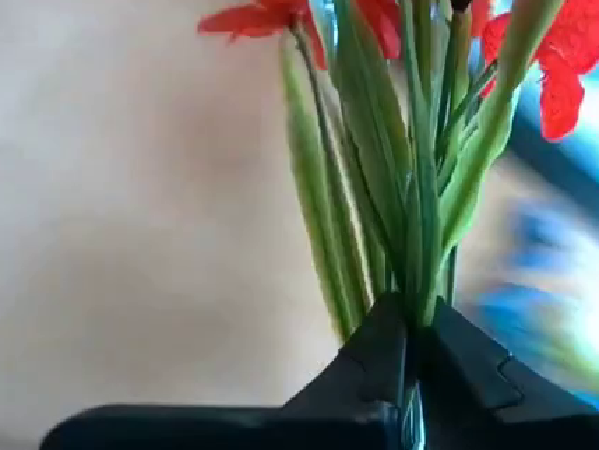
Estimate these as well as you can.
please estimate depth for the spot at pixel (x=90, y=350) Answer: 13 centimetres.
Distance of the spot at pixel (x=499, y=217) from the lens? Answer: 21 centimetres.
How much depth separates the spot at pixel (x=293, y=199) from the spot at pixel (x=575, y=266)? Answer: 6 centimetres.
